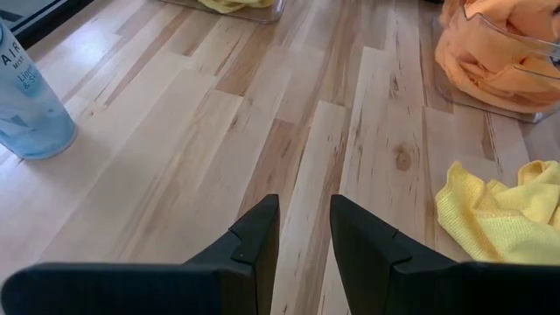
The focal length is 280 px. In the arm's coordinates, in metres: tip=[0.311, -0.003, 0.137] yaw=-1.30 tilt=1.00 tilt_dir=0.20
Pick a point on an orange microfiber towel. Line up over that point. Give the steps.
Orange microfiber towel: at (491, 62)
Going straight down, the gripper lands at: (276, 294)
Offset right in the picture ≈ 0.258 m
Offset up in the picture ≈ 0.252 m
Picture right, in the arm's axes = (cos(yaw), sin(yaw)) = (cos(-1.30), sin(-1.30)) = (0.267, -0.964)
Picture up, in the arm's axes = (-sin(yaw), cos(yaw)) = (0.964, 0.267)
Move = offset right · picture right + offset up · picture up = 0.258 · (0.267, -0.964) + 0.252 · (0.964, 0.267) = (0.312, -0.181) m
New position = tip + move = (0.311, -0.003) + (0.312, -0.181) = (0.623, -0.184) m
Length of the move = √(0.312² + (-0.181)²) = 0.361 m
Lined up to begin with (within 0.02 m)? 0.361 ≥ 0.02, so no
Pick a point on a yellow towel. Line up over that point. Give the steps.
Yellow towel: at (500, 220)
Going straight down, the gripper lands at: (276, 294)
Offset right in the picture ≈ 0.178 m
Offset up in the picture ≈ 0.047 m
Picture right, in the arm's axes = (cos(yaw), sin(yaw)) = (cos(-1.30), sin(-1.30)) = (0.267, -0.964)
Picture up, in the arm's axes = (-sin(yaw), cos(yaw)) = (0.964, 0.267)
Move = offset right · picture right + offset up · picture up = 0.178 · (0.267, -0.964) + 0.047 · (0.964, 0.267) = (0.093, -0.159) m
New position = tip + move = (0.311, -0.003) + (0.093, -0.159) = (0.404, -0.162) m
Length of the move = √(0.093² + (-0.159)²) = 0.184 m
Lined up to begin with (within 0.02 m)? 0.184 ≥ 0.02, so no
